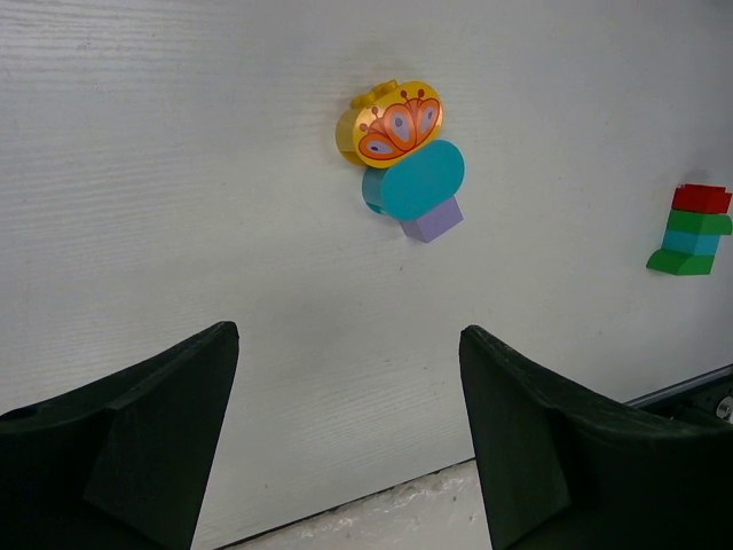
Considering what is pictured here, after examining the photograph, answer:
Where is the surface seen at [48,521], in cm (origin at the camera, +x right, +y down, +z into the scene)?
(-4.6, 3.5, 6.4)

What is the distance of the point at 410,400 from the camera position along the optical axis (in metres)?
0.364

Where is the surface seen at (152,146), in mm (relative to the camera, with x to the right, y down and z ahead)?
(-117, -76, 248)

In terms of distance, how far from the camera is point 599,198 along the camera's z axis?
38.3 cm

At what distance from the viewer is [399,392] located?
0.358m

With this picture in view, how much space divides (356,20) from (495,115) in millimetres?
120

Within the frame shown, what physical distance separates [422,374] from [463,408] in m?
0.060

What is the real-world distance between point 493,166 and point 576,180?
0.086 metres

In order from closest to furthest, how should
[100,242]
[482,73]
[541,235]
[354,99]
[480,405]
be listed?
1. [480,405]
2. [100,242]
3. [354,99]
4. [482,73]
5. [541,235]

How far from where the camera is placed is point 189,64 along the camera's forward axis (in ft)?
0.801

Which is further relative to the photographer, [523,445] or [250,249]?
[250,249]

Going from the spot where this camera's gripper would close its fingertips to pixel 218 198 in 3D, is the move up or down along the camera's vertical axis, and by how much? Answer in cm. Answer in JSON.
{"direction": "up", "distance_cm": 6.7}

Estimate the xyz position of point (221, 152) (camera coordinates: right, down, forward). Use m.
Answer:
(-0.082, -0.076, 0.262)

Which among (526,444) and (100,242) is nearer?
(526,444)

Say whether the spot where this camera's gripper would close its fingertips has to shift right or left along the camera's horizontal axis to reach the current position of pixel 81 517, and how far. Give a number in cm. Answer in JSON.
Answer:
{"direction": "left", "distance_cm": 3.9}

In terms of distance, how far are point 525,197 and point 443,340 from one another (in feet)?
0.428

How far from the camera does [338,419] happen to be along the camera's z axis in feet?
1.126

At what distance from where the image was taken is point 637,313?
0.442 meters

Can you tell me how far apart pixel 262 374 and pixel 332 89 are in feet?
0.631

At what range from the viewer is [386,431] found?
364mm

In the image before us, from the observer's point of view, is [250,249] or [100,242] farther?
[250,249]

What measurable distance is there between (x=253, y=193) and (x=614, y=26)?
30.4 centimetres

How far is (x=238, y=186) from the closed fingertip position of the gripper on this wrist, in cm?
15.8

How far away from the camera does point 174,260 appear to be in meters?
0.269

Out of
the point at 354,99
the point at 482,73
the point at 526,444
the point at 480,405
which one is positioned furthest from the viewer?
the point at 482,73

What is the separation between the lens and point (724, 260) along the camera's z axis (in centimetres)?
47.2

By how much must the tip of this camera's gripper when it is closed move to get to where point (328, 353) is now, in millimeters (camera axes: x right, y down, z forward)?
(-19, 35, 175)
